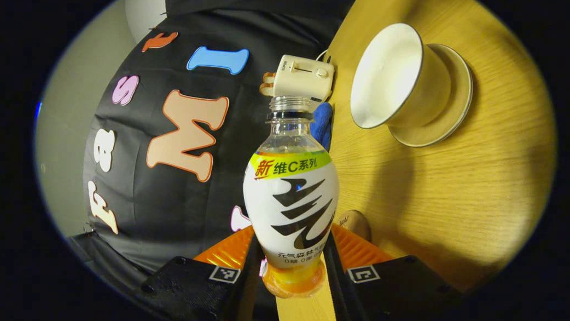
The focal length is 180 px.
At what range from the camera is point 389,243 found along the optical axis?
0.112 meters

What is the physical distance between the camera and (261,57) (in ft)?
1.976

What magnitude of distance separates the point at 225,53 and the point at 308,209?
2.580 feet

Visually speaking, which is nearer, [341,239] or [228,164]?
[341,239]

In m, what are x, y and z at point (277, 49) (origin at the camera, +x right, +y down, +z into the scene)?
(-0.041, -0.525, 0.594)

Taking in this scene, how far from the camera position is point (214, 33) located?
22.74 inches

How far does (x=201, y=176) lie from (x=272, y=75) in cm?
42.9

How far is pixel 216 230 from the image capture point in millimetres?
539

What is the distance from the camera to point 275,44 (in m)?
0.589

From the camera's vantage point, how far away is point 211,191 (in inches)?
22.02

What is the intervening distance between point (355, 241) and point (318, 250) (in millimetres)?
26

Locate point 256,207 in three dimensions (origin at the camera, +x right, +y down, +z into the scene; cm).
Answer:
(-1.5, 2.8, 8.8)

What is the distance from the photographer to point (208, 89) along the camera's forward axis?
58.7 cm

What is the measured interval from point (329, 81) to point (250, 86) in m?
0.383

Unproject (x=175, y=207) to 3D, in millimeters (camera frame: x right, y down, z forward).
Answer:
(-401, 201, 530)

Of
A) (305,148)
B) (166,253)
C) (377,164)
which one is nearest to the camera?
(305,148)

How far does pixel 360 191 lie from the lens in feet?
0.619

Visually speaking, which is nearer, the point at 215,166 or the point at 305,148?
the point at 305,148

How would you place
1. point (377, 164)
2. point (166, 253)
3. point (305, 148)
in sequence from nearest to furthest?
point (305, 148) < point (377, 164) < point (166, 253)

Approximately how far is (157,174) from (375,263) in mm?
703

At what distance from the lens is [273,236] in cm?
9.0

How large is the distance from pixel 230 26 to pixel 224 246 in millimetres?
943
